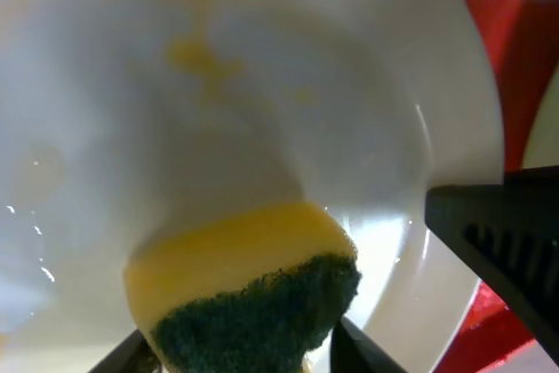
Please find the distance between the sponge at pixel (x=248, y=304) and the gripper's fingertips. Measure in metres. No need to be exact. Digits only.
0.03

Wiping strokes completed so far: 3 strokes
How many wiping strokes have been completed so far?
3 strokes

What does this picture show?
A gripper holds a yellow and green sponge against a stained white plate, with a red surface visible at the side.

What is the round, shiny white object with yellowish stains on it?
A white plate

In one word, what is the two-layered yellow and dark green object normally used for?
Cleaning

